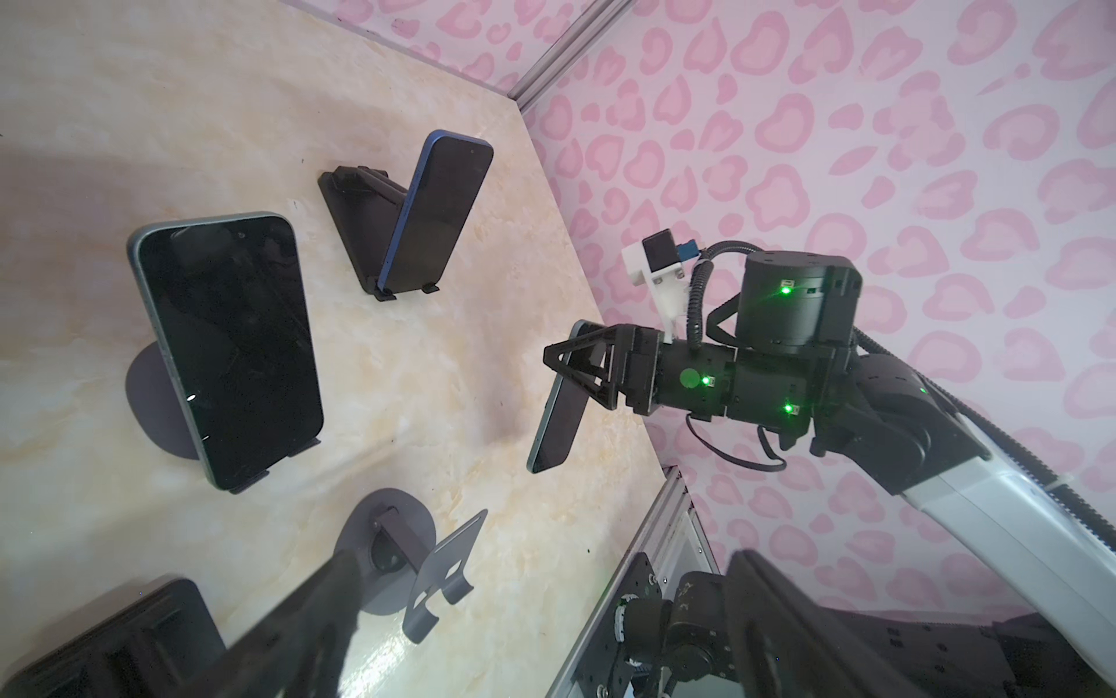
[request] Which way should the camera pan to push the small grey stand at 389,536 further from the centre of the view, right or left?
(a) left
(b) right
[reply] b
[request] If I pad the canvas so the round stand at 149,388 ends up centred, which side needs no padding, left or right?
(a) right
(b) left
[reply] a
